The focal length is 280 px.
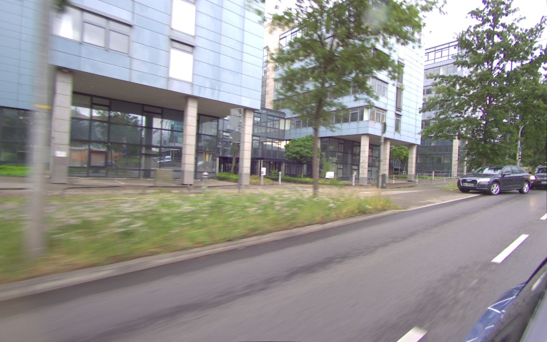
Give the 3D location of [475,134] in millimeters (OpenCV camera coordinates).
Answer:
(16026, -2491, 22015)

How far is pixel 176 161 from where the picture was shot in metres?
25.6

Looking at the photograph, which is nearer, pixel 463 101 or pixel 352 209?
pixel 352 209

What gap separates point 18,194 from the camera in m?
10.5

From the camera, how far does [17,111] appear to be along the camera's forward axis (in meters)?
29.6

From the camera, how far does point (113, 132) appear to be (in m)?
22.5

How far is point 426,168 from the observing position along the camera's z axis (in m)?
57.4

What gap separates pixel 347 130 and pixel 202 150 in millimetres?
18864

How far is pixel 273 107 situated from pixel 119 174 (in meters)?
18.6

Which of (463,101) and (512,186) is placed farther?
(463,101)

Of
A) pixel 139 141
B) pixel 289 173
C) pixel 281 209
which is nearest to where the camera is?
pixel 281 209

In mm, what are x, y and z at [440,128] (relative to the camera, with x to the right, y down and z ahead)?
(14543, -3193, 24175)

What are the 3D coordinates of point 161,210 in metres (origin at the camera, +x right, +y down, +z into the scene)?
(-2.27, 0.87, 5.93)

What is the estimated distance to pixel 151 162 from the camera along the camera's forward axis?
80.9 ft

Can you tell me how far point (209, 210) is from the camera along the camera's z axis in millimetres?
6346

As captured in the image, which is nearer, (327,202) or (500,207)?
(327,202)

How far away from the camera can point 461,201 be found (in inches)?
477

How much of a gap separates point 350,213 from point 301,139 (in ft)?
99.2

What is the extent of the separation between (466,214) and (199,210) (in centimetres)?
814

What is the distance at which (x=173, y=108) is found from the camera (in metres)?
25.4

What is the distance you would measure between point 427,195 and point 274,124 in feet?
103

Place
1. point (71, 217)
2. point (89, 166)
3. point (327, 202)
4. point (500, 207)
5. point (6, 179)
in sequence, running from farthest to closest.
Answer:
point (89, 166), point (6, 179), point (500, 207), point (327, 202), point (71, 217)

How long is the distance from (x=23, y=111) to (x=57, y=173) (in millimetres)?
21047
